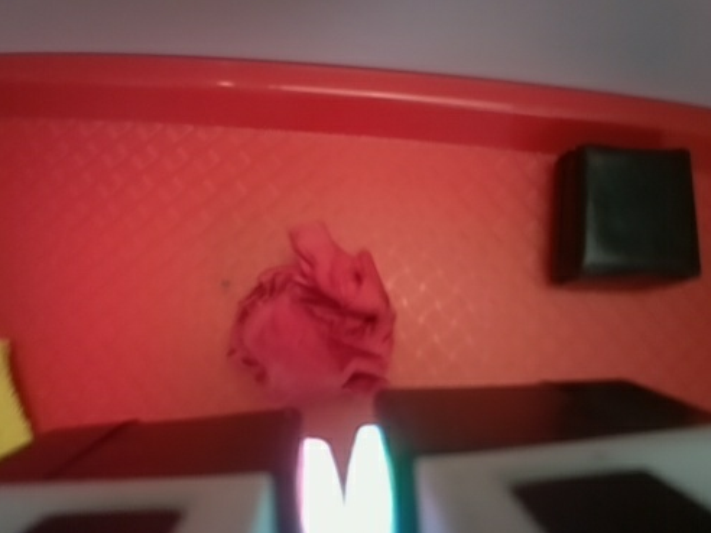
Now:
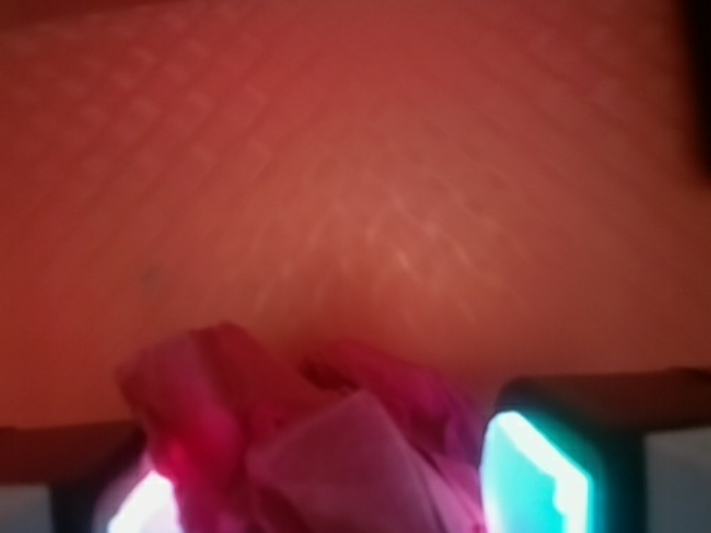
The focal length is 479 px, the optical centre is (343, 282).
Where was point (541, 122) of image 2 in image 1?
[459, 235]
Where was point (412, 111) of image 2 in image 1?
[388, 217]
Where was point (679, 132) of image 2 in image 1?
[538, 252]
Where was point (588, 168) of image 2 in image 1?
[482, 265]
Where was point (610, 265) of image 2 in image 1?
[486, 321]
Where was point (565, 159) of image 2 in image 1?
[469, 258]
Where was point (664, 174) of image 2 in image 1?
[525, 275]
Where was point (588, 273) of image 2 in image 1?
[473, 324]
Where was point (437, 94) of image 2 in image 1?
[404, 210]
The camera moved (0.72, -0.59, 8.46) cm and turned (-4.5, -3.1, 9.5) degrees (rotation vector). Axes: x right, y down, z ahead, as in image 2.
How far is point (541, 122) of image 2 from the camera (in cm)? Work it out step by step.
In image 1: (459, 235)
Lens distortion: small
With the camera's turn undone = (459, 235) rotated by (4.5, 3.1, -9.5) degrees = (476, 175)
Parallax in x = 476 - 541 = -65 px
Pixels from centre = 476 - 343 = 133 px
Depth = (focal length × move right - pixels from centre × move ahead) / parallax = (479 × 0.72 - 133 × 8.46) / (-65) = (344.88 - 1125.18) / (-65) = -780.3 / (-65) = 12.0 cm
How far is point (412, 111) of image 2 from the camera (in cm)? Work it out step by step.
In image 1: (388, 217)
Lens distortion: small
With the camera's turn undone = (388, 217) rotated by (4.5, 3.1, -9.5) degrees = (400, 169)
Parallax in y = 169 - 111 = 58 px
Pixels from centre = 169 - 282 = -113 px
Depth = (focal length × move down - pixels from centre × move ahead) / parallax = (479 × (-0.59) - (-113) × 8.46) / 58 = (-282.61 - (-955.98)) / 58 = 673.37 / 58 = 11.6 cm
